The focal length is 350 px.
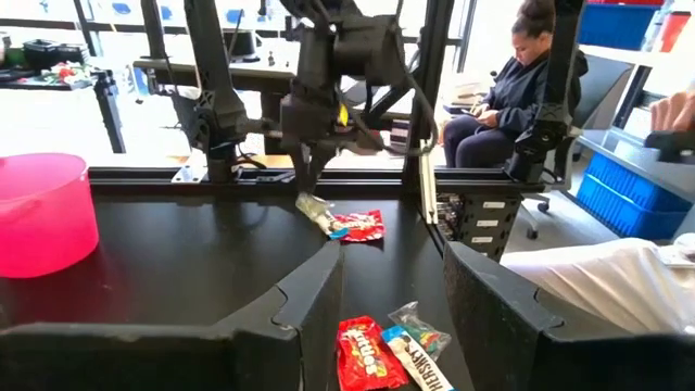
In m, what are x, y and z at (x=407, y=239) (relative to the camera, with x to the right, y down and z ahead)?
(0.088, 0.063, 0.546)

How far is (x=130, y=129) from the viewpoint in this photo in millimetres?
2709

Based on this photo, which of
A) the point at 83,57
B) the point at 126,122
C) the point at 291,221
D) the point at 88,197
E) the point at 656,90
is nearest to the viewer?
the point at 88,197

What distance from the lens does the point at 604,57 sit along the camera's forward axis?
73.21 inches

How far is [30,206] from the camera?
38.4 centimetres

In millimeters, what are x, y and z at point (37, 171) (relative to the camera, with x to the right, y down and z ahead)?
(-425, -38, 472)

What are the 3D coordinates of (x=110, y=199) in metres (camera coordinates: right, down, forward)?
(-0.410, 0.000, 0.594)

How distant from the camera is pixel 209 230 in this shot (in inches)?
21.02

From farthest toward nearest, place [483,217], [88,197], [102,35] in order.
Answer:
[102,35]
[483,217]
[88,197]

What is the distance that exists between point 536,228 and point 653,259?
5.167ft

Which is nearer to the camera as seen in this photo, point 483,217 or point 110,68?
point 483,217

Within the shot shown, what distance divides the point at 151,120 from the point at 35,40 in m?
1.144

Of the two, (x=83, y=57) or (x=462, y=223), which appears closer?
(x=462, y=223)

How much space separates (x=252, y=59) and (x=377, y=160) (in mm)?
533

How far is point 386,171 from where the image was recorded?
70.7cm

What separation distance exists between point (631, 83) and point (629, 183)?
2.692 feet

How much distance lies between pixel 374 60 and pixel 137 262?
398 millimetres

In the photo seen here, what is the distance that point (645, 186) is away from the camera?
1.949 m

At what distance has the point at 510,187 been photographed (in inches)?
27.21

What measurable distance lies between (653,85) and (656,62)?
854 mm

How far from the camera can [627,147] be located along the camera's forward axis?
88.44 inches

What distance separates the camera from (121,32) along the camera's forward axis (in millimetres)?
2737

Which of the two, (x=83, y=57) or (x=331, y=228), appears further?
(x=83, y=57)
